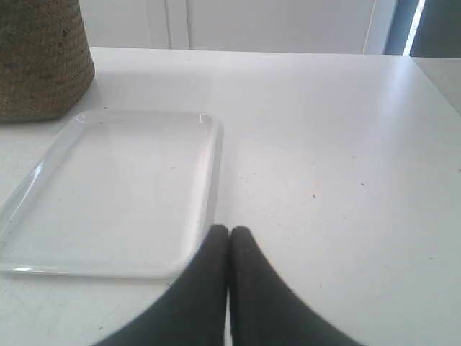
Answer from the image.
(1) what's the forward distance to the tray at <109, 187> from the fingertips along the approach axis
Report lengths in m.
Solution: approximately 0.235 meters
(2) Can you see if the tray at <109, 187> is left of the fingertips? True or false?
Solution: true
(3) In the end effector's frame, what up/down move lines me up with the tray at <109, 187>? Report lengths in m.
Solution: 0.087 meters down
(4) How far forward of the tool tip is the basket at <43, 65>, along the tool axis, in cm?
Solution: approximately 33.8 centimeters
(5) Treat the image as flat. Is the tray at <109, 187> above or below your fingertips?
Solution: above
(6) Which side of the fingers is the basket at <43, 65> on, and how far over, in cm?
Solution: 21.7 centimeters to the left
